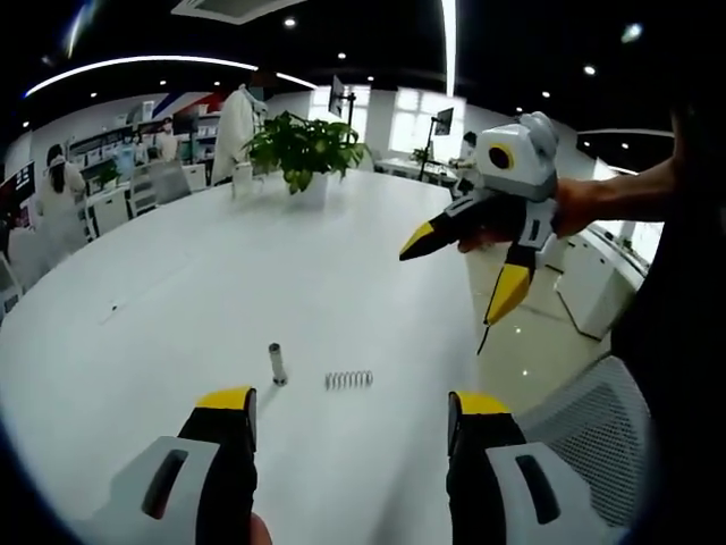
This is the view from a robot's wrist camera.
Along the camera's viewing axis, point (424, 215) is 87.0 centimetres out.
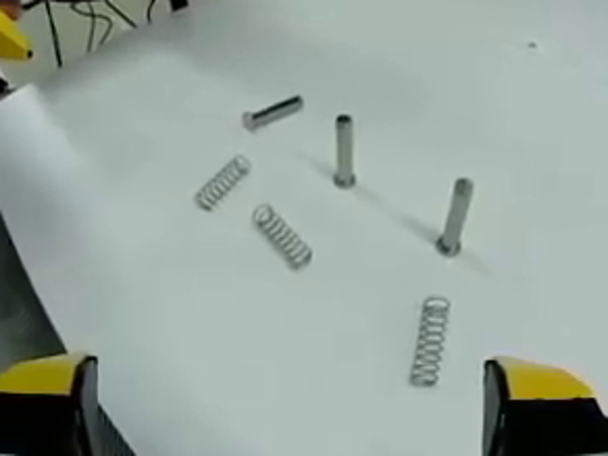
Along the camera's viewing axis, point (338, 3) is 58.9 centimetres out.
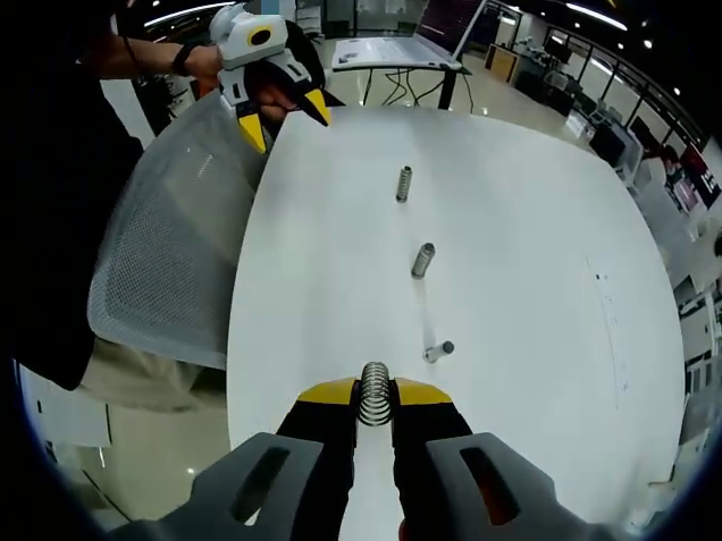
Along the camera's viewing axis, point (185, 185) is 26.4 centimetres out.
